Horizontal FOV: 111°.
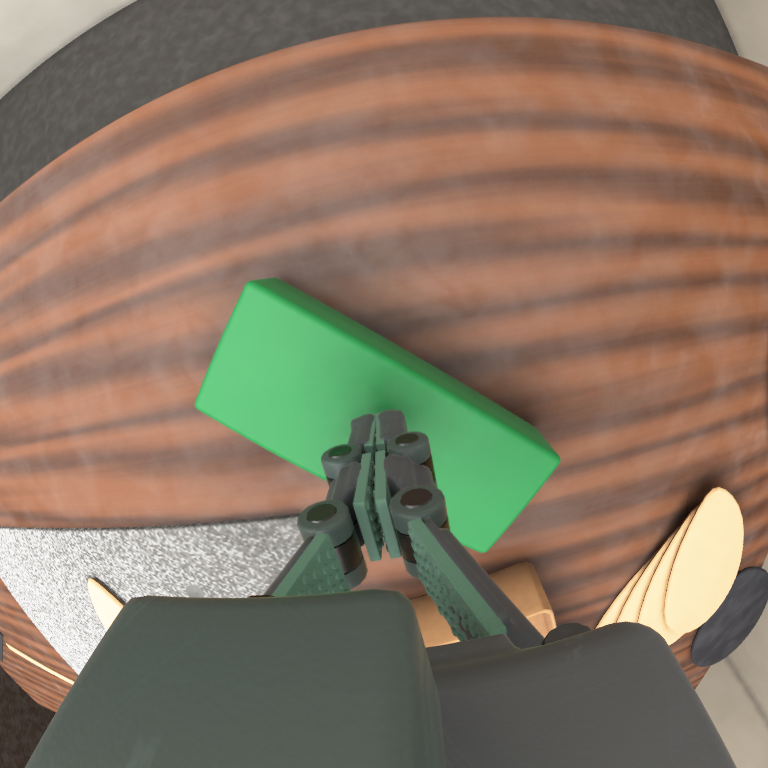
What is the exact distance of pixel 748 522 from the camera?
293 millimetres

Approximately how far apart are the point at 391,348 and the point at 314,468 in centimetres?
7.9

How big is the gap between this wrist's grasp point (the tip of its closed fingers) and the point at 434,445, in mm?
47

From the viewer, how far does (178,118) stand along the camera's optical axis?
0.198m

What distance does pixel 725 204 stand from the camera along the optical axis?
20.5cm

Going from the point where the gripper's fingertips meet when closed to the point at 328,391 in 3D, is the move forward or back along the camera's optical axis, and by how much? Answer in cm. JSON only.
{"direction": "forward", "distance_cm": 3.0}

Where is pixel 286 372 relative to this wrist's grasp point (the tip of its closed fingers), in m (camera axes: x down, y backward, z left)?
(-0.036, -0.027, 0.048)

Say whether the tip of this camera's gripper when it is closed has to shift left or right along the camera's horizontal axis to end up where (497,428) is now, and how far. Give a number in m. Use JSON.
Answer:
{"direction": "right", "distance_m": 0.062}

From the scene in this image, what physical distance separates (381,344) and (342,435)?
53mm

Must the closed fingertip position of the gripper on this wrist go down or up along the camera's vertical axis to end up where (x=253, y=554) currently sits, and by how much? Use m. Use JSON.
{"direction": "down", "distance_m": 0.107}

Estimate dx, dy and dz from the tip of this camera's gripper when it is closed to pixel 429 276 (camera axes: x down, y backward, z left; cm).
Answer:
(-9.4, -6.1, -2.8)

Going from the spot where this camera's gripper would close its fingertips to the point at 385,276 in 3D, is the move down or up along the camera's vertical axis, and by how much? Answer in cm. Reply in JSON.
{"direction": "up", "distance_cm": 9.4}

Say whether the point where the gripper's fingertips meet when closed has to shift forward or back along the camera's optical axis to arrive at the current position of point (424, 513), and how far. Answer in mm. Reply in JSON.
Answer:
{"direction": "back", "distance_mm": 69}

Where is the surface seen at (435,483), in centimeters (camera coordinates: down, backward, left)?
(3.8, -14.8, -2.0)

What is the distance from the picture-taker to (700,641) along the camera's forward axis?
346 mm

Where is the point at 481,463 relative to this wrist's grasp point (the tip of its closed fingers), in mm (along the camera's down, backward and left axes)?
(14, -41, -55)

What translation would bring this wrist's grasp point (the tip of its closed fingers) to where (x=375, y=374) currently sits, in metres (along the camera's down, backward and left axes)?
(-0.035, -0.027, 0.003)

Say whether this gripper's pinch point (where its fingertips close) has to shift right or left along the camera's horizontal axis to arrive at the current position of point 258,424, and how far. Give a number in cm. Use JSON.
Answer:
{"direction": "left", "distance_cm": 6.6}

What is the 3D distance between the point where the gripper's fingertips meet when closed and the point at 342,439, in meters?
0.043

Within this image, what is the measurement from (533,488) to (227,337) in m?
0.190
